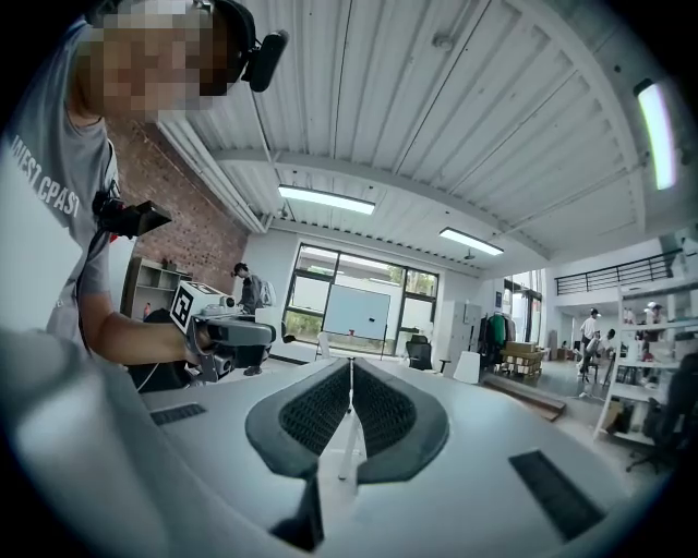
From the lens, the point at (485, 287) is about 390 cm away.
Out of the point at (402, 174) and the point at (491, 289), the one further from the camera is the point at (491, 289).
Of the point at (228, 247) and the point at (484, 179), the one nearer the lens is the point at (484, 179).
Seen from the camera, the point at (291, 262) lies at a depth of 336 cm.
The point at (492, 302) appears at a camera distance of 386 cm.
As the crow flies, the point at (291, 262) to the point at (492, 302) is 548 cm.
